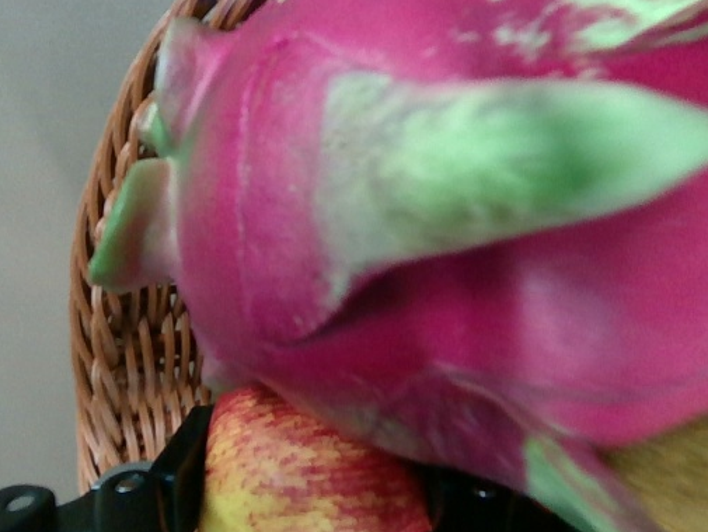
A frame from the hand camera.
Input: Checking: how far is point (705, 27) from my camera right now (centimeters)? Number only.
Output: 6.6
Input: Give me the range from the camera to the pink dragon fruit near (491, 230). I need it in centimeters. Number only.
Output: 5.1
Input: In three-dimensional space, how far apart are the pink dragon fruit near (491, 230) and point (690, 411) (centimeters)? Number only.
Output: 4.6
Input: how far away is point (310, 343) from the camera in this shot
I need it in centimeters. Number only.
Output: 7.7
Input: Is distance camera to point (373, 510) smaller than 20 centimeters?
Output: Yes
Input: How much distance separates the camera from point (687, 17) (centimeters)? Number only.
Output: 6.5
